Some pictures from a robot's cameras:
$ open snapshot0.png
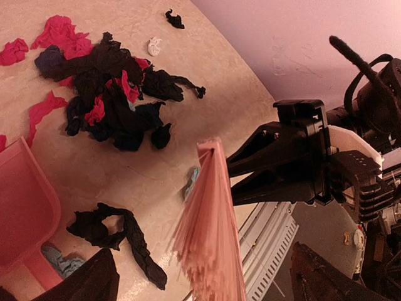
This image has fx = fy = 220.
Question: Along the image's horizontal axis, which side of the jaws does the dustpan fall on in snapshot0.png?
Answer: left

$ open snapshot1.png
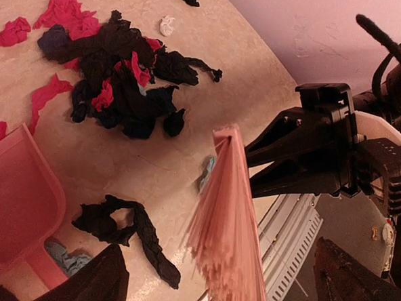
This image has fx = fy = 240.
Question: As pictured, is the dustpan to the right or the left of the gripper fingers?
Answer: left

